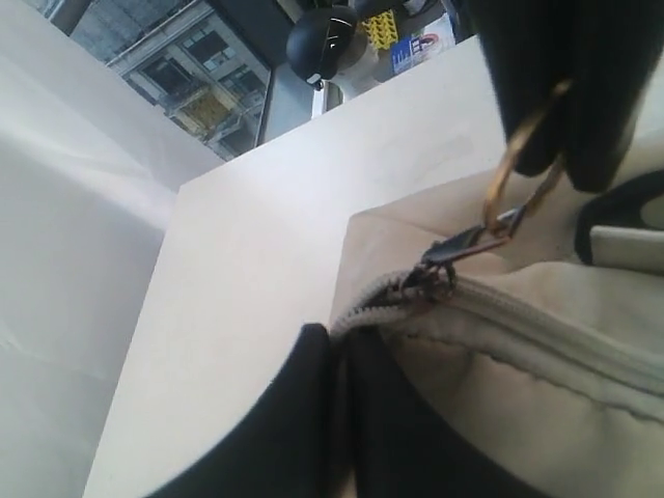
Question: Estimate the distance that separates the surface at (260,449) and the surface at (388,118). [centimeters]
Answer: I'd say 48.4 cm.

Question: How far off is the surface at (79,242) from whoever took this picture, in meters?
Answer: Looks like 0.648 m.

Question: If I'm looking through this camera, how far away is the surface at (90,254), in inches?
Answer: The camera is 25.8 in from the surface at (90,254).

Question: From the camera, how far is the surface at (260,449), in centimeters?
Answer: 7.0 cm from the camera.

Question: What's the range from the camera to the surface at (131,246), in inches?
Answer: Its depth is about 28.2 in.

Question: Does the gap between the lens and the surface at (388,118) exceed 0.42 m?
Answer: Yes.

